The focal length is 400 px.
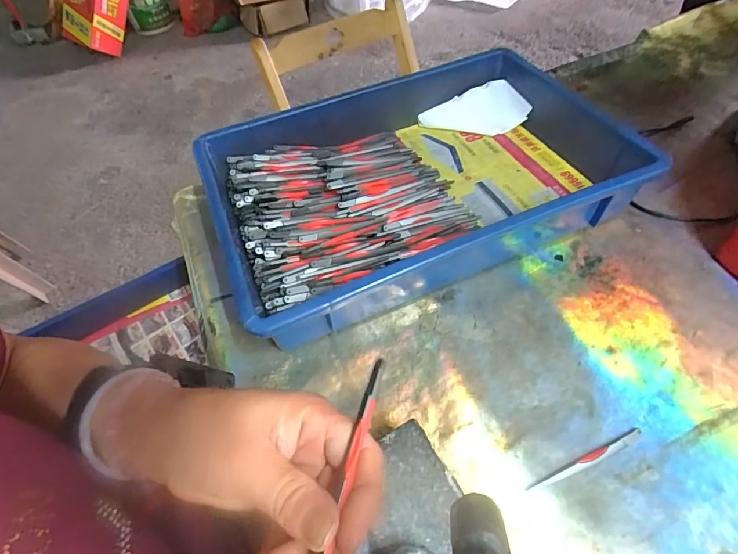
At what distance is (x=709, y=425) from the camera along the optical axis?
311 mm

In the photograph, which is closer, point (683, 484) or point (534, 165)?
point (683, 484)

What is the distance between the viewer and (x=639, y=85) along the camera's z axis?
1.992ft

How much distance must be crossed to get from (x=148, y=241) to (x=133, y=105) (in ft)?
3.057

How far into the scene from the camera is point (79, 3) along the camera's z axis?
200.2 cm

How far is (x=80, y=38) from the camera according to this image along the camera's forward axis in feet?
6.663

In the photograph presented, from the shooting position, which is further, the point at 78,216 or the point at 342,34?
the point at 78,216

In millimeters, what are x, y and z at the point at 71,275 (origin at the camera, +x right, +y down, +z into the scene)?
(-881, -4, 1181)

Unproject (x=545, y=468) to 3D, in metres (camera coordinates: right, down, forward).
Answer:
(0.133, 0.144, 0.300)

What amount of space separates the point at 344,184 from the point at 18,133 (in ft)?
6.337

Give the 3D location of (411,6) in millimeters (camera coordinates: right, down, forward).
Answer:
(239, -1540, 2271)

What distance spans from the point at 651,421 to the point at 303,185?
386 mm

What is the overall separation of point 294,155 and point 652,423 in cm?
45.3

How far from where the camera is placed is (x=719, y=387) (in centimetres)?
32.7

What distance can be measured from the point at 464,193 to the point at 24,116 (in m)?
2.180

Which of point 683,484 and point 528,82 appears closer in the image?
point 683,484

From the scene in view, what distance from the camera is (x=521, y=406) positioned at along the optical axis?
0.331m

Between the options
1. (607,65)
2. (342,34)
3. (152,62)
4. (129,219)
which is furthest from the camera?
(152,62)

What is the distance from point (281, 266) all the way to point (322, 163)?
165 millimetres

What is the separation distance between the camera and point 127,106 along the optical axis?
5.946 ft

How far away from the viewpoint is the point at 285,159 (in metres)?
0.487

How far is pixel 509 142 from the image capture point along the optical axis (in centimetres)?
53.4

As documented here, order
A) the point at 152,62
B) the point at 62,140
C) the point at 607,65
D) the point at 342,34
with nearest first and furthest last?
the point at 607,65, the point at 342,34, the point at 62,140, the point at 152,62
